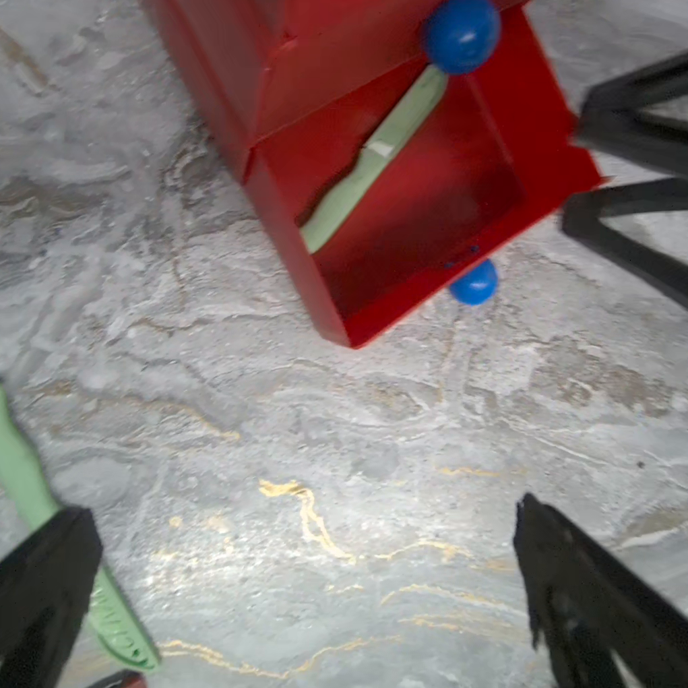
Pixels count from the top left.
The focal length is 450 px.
Measure how far the open bottom drawer near (443, 195) is from the gripper's fingertips. Report lengths in m. Number only. 0.253
